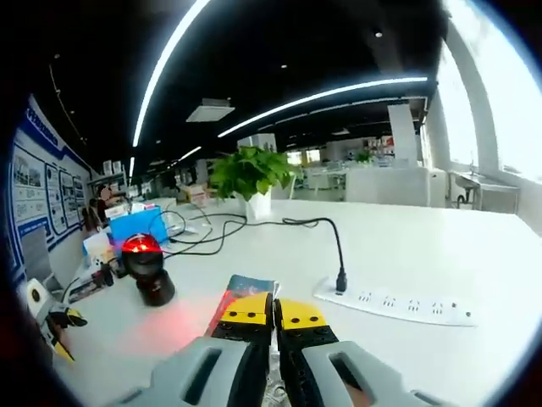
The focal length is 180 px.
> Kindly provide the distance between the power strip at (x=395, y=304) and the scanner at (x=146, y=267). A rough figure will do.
0.41 m
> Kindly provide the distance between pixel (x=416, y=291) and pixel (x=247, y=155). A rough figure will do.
0.64 m
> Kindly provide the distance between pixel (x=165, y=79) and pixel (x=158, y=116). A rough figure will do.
1.51 m
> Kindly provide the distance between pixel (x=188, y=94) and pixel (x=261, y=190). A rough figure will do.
3.43 m
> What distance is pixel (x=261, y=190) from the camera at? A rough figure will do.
0.65 m
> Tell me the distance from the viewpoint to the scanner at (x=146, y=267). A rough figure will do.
0.24 m
